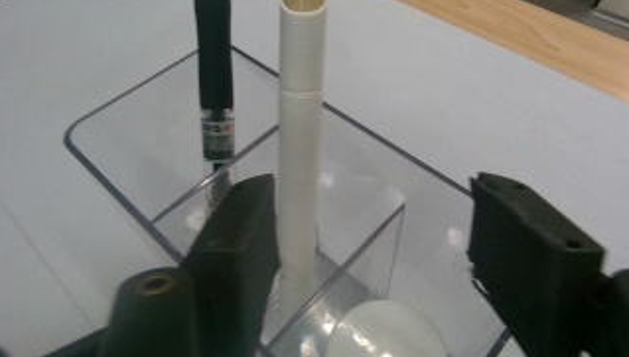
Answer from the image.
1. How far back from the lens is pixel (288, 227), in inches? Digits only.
5
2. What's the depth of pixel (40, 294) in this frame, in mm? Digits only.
207
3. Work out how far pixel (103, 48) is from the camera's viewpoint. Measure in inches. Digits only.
13
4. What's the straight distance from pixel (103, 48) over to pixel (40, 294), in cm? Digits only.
19
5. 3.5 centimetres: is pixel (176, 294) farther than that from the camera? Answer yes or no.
yes
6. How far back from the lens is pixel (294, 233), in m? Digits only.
0.14
